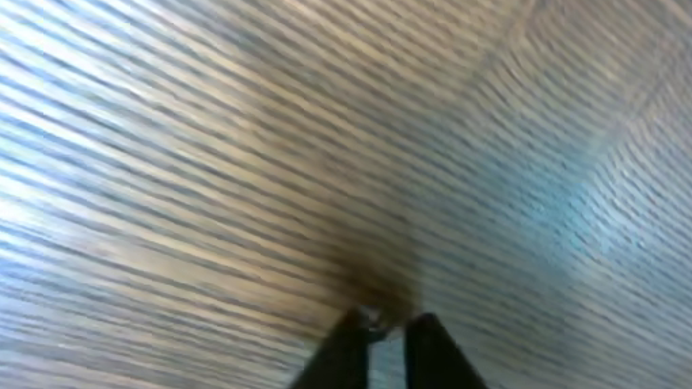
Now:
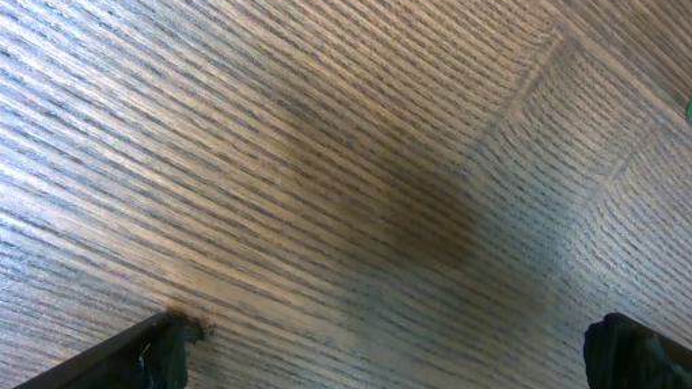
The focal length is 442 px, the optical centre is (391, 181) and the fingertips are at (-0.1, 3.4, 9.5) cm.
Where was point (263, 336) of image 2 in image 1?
[236, 320]
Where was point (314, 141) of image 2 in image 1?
[274, 84]
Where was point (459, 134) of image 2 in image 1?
[452, 68]
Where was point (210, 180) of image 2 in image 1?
[150, 140]
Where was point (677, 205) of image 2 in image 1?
out of view
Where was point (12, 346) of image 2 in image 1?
out of view
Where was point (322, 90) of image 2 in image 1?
[279, 19]
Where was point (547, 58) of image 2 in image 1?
out of view
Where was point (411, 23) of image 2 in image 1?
out of view
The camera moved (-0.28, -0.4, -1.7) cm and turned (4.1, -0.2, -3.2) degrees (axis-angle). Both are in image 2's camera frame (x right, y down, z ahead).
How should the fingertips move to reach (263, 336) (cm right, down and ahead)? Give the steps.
In image 1: (236, 320)
Lens distortion: small
With the camera's turn undone = (236, 320) rotated by (-4.1, 0.2, 3.2) degrees = (225, 346)
Disparity in x = 225 - 263 = -38 px
Pixels from centre = 225 - 391 = -166 px
Depth = (focal length * move right - pixels from centre * move ahead) / disparity = (442 * (-0.28) - (-166) * (-1.7)) / (-38) = (-123.76 - 282.2) / (-38) = -405.96 / (-38) = 10.7 cm
Right of the camera = (x - centre x) * depth / focal length = (263 - 391) * 10.7 / 442 = -3.1 cm
Down from the camera = (y - centre y) * depth / focal length = (336 - 181) * 10.7 / 442 = 3.8 cm
From the fingertips = (right, down, depth) - fingertips = (-3.1, 3.8, 10.7) - (-0.1, 3.4, 9.5) = (-3.0, 0.4, 1.2) cm
Between the fingers? maybe
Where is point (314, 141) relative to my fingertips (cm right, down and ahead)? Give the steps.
In image 1: (274, 84)
Lens distortion: small
With the camera's turn undone = (274, 84) rotated by (-4.1, 0.2, 3.2) degrees = (282, 111)
Disparity in x = 282 - 314 = -32 px
Pixels from centre = 282 - 391 = -109 px
Depth = (focal length * move right - pixels from centre * move ahead) / disparity = (442 * (-0.28) - (-109) * (-1.7)) / (-32) = (-123.76 - 185.3) / (-32) = -309.06 / (-32) = 9.7 cm
Right of the camera = (x - centre x) * depth / focal length = (314 - 391) * 9.7 / 442 = -1.7 cm
Down from the camera = (y - centre y) * depth / focal length = (141 - 181) * 9.7 / 442 = -0.9 cm
From the fingertips = (right, down, depth) - fingertips = (-1.7, -0.9, 9.7) - (-0.1, 3.4, 9.5) = (-1.6, -4.3, 0.2) cm
Between the fingers? no
